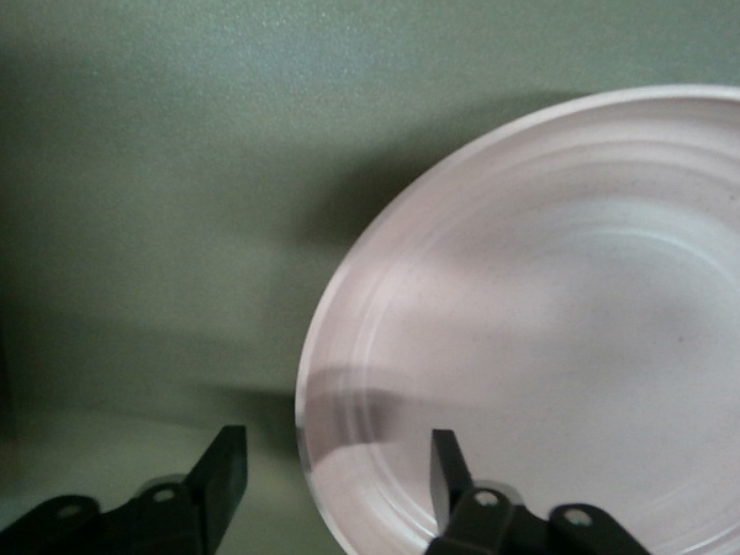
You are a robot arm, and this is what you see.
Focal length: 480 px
[request] I'd like the distance from the camera to point (575, 255). Tell me briefly.
[reply] Close to 6.0 inches.
[request] Find the distance between the pink plate at (561, 344) and point (491, 546). Tell me briefly.
[reply] Close to 3.4 inches.
[request] Point (677, 427) to point (703, 181), how far? Tell me briefly.
[reply] Around 3.4 inches, point to point.
